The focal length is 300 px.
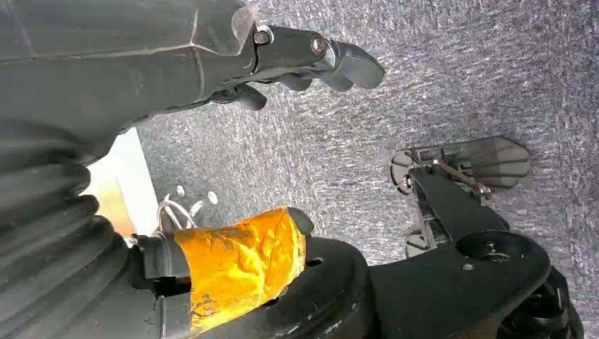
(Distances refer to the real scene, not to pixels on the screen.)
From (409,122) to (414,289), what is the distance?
480mm

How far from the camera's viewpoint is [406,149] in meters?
0.629

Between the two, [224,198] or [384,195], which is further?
[224,198]

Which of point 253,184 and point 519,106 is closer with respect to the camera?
point 519,106

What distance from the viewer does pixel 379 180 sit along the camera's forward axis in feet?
2.260

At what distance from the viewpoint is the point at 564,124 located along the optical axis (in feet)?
1.559

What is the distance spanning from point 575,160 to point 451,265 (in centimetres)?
44.4

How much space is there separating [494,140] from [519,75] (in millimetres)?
112

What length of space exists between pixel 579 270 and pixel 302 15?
71.9cm

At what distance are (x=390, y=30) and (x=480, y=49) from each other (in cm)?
16.2

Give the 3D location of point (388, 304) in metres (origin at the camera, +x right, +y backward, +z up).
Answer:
(0.049, -0.174, -0.077)

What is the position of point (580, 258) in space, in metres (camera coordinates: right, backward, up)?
(0.479, -0.519, -0.151)

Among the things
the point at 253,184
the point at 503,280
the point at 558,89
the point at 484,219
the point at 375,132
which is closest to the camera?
the point at 503,280

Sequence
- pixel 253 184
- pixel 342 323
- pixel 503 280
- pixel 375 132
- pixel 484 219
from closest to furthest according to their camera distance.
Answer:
pixel 342 323
pixel 503 280
pixel 484 219
pixel 375 132
pixel 253 184

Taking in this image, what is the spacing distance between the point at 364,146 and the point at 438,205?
358 mm

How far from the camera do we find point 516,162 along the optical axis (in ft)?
1.701

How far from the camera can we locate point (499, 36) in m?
0.485

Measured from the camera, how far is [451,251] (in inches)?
8.73

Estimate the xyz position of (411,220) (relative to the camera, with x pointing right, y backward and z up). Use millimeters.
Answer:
(240, -680, -112)

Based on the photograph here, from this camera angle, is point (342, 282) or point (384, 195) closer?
point (342, 282)

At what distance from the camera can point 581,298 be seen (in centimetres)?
53.8

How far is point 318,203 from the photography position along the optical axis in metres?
0.807

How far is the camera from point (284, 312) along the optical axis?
12.0 cm
